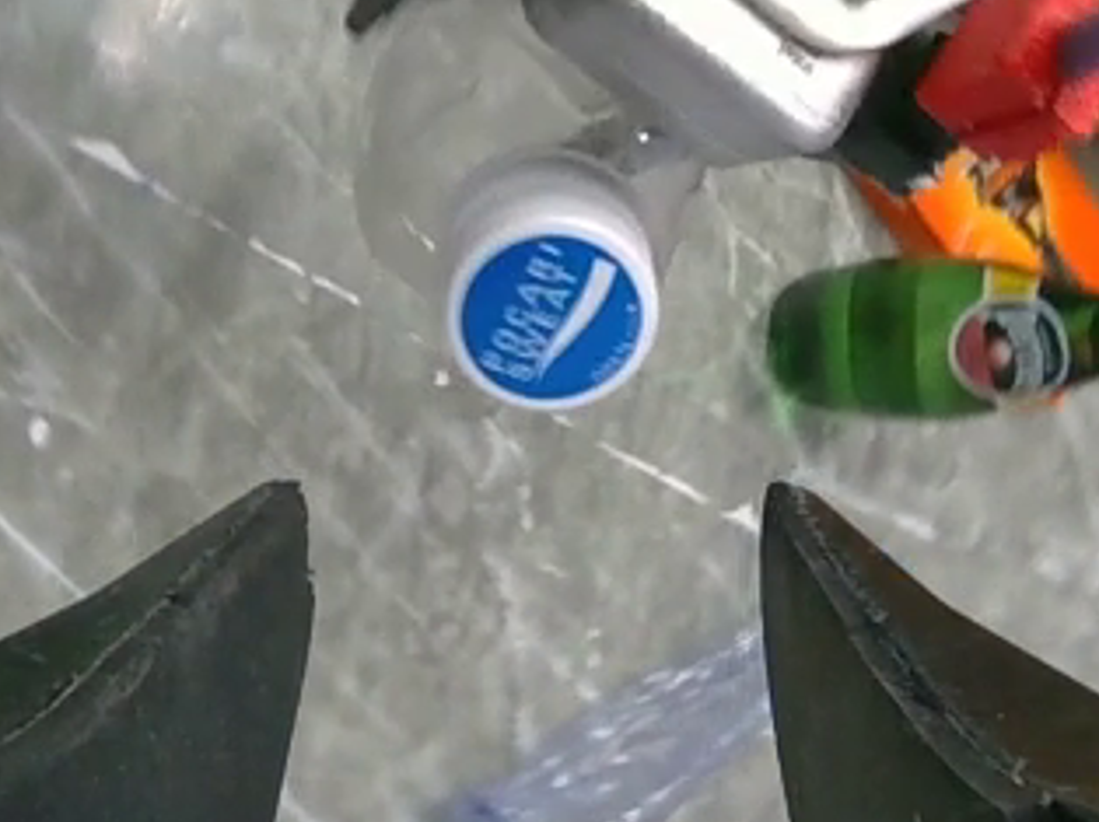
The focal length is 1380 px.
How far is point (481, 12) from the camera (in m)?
0.26
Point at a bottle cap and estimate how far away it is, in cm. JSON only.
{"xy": [558, 288], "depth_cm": 18.9}
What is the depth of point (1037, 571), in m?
0.71
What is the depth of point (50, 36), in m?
0.42
